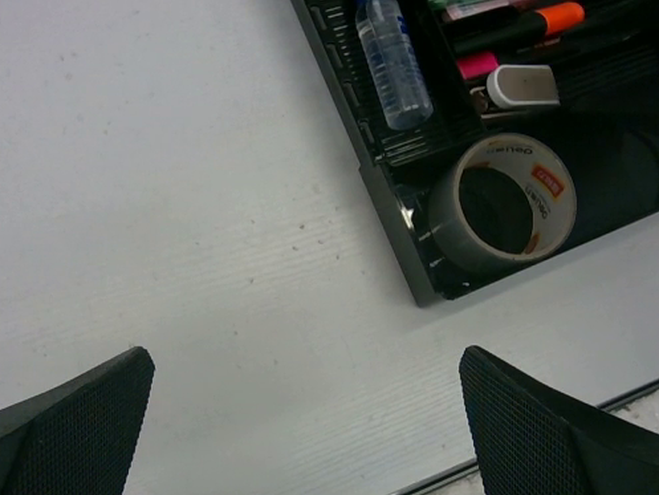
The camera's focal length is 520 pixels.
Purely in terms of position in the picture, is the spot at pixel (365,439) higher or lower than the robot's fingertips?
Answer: lower
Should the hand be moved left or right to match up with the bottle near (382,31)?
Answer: right
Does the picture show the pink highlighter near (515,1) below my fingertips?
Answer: no
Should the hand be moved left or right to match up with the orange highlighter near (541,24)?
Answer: right
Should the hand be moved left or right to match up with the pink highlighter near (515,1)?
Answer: right
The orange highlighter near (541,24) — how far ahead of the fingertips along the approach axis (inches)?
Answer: 12.0 in
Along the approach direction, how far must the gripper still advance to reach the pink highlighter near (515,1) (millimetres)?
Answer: 336 mm
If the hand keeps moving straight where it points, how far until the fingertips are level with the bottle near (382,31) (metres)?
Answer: 0.285 m
